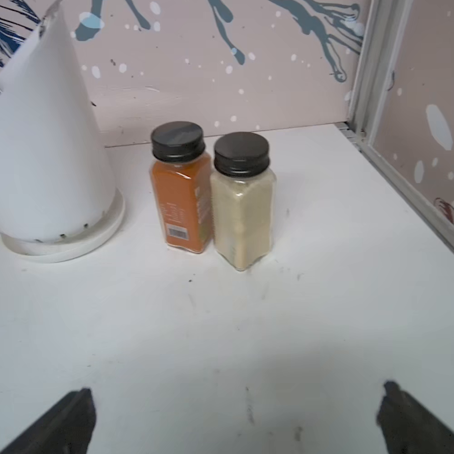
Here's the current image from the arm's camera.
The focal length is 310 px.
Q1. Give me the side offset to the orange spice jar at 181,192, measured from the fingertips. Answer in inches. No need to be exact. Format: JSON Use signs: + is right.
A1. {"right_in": -2}

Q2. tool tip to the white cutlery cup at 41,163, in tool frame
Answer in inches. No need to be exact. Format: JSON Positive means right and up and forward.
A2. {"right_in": -6, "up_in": 1, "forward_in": 7}

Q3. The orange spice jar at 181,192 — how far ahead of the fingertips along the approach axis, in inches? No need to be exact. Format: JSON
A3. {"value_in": 7}

